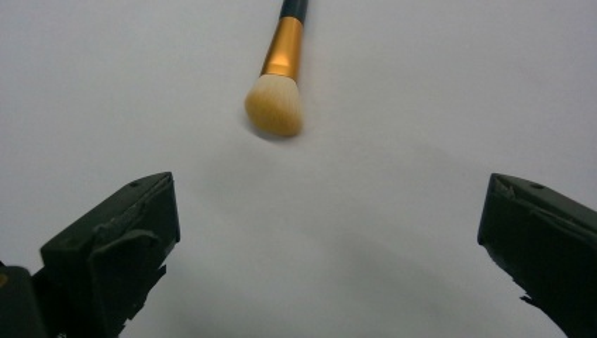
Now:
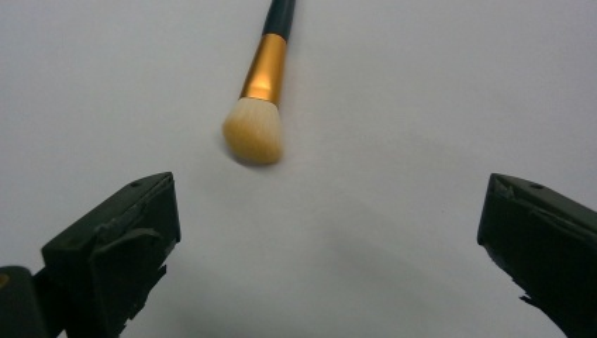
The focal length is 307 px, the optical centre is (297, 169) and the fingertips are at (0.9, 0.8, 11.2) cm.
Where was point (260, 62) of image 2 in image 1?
[279, 42]
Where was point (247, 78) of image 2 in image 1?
[266, 57]
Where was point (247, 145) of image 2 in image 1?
[268, 117]
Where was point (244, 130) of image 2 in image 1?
[265, 102]
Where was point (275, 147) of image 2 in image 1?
[295, 118]
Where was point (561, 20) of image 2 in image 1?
out of view
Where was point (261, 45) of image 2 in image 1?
[278, 28]
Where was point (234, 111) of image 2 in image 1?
[255, 87]
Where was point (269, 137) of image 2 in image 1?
[290, 108]
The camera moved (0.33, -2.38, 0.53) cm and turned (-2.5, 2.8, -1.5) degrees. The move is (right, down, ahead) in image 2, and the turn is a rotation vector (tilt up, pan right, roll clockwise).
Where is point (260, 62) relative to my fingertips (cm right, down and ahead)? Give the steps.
Match in image 1: (279, 42)
Lens distortion: small
Without the rotation = (279, 42) rotated by (2.5, -2.8, 1.5) degrees = (267, 25)
Shift in y = 25 - 62 = -37 px
Pixels from centre = 25 - 169 = -144 px
Depth = (focal length * move down - pixels from centre * move ahead) / shift = (307 * (-2.38) - (-144) * 0.53) / (-37) = (-730.66 - (-76.32)) / (-37) = -654.34 / (-37) = 17.7 cm
Right of the camera = (x - centre x) * depth / focal length = (260 - 297) * 17.7 / 307 = -2.1 cm
Down from the camera = (y - centre y) * depth / focal length = (62 - 169) * 17.7 / 307 = -6.2 cm
Offset = (right, down, depth) - fingertips = (-2.1, -6.2, 17.7) - (0.9, 0.8, 11.2) = (-3.0, -7.0, 6.5) cm
Between the fingers? no
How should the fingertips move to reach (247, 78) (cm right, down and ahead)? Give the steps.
Match in image 1: (266, 57)
Lens distortion: small
Without the rotation = (266, 57) rotated by (2.5, -2.8, 1.5) degrees = (253, 40)
Shift in y = 40 - 78 = -38 px
Pixels from centre = 40 - 169 = -129 px
Depth = (focal length * move down - pixels from centre * move ahead) / shift = (307 * (-2.38) - (-129) * 0.53) / (-38) = (-730.66 - (-68.37)) / (-38) = -662.29 / (-38) = 17.4 cm
Right of the camera = (x - centre x) * depth / focal length = (247 - 297) * 17.4 / 307 = -2.8 cm
Down from the camera = (y - centre y) * depth / focal length = (78 - 169) * 17.4 / 307 = -5.2 cm
Offset = (right, down, depth) - fingertips = (-2.8, -5.2, 17.4) - (0.9, 0.8, 11.2) = (-3.7, -6.0, 6.2) cm
Between the fingers? no
